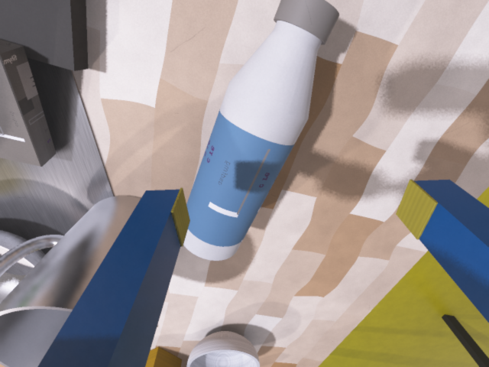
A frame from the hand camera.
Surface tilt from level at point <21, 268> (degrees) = 0
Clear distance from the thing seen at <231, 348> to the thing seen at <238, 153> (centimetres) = 15.5
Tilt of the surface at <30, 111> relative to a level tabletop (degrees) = 90
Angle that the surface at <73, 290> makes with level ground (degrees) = 90
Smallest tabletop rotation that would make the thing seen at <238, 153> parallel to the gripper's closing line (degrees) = 65
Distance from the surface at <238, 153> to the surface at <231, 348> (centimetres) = 24.7
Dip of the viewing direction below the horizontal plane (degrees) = 60
